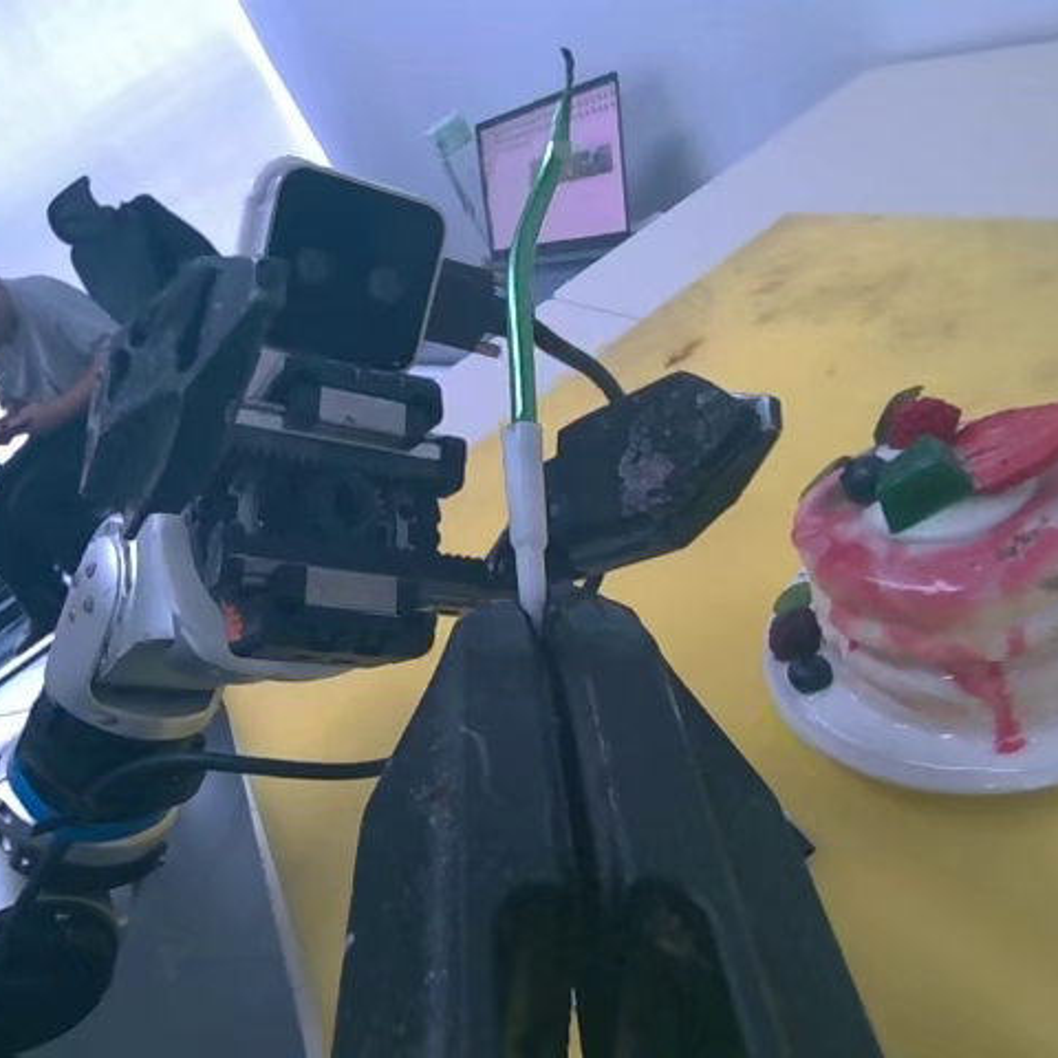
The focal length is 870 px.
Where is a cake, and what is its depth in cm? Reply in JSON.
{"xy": [964, 549], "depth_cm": 22.6}
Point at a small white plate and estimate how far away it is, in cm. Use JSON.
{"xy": [907, 754], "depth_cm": 25.3}
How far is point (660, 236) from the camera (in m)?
0.767
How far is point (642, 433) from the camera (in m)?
0.149
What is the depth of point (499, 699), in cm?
7.3
